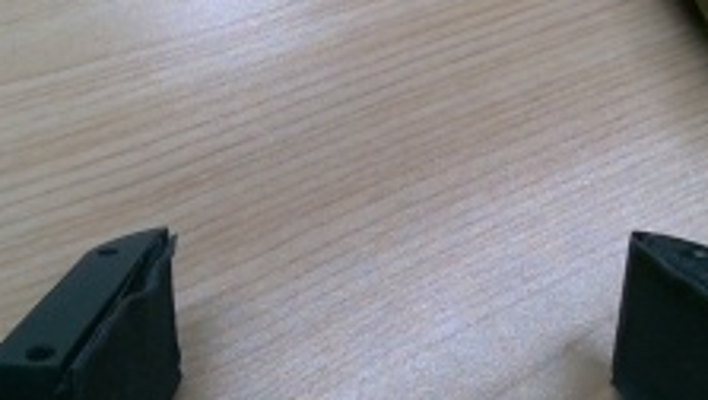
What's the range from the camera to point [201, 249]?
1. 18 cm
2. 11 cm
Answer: 2.
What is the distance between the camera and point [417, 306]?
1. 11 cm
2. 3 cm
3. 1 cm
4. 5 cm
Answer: 1.
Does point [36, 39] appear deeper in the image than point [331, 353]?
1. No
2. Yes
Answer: 2.
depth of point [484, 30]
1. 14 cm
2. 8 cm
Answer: 1.
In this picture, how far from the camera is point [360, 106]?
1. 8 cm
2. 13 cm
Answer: 2.
